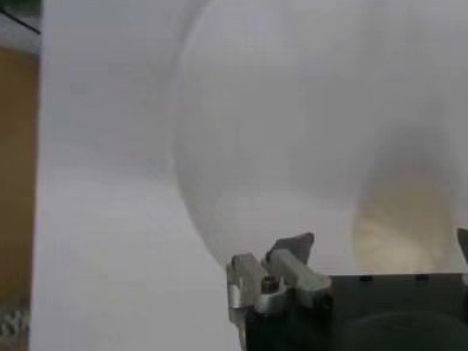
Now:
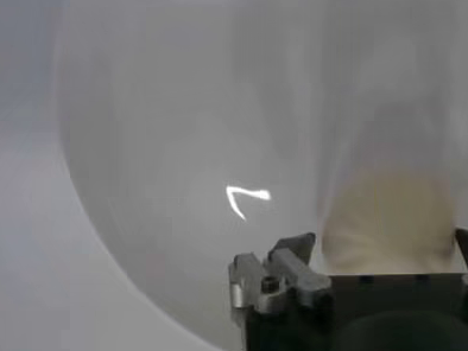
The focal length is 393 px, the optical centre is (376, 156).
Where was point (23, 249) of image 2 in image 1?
[126, 231]
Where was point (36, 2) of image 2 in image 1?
[154, 51]
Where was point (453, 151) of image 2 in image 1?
[451, 173]
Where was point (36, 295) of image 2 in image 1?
[132, 267]
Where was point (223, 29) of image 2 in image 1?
[287, 75]
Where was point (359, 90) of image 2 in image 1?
[383, 124]
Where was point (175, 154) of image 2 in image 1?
[245, 165]
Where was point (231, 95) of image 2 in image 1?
[288, 123]
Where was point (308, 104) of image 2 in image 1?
[345, 133]
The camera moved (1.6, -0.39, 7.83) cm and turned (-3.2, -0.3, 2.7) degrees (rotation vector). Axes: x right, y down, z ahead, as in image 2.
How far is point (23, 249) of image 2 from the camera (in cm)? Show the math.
Same point in image 1: (126, 231)
Lens distortion: too large to triangulate
Estimated depth ≈ 22.5 cm
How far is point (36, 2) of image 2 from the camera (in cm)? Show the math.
Same point in image 1: (154, 51)
Lens distortion: too large to triangulate
Estimated depth ≈ 21.6 cm
